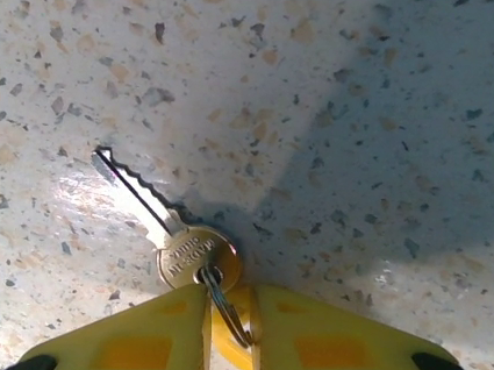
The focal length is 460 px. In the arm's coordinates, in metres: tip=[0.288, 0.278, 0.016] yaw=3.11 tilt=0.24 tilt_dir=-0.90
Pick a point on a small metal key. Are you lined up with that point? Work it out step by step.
Small metal key: pixel (155, 208)
Where the gripper would land: (231, 305)
Offset right in the image ≈ -0.016 m
Offset up in the image ≈ 0.019 m
Image right, in the arm's axes = (cos(yaw), sin(yaw)) = (cos(3.11), sin(3.11)) = (-1.000, 0.032)
Image up, in the arm's axes = (-sin(yaw), cos(yaw)) = (-0.032, -1.000)
Move = offset right × image right + offset up × image up = -0.016 × (-1.000, 0.032) + 0.019 × (-0.032, -1.000) = (0.015, -0.020) m
Goal = tip + move = (0.288, 0.278) + (0.015, -0.020) = (0.303, 0.258) m
Length of the move = √(0.015² + (-0.020)²) = 0.025 m
Lined up (within 0.02 m)? 0.025 ≥ 0.02, so no
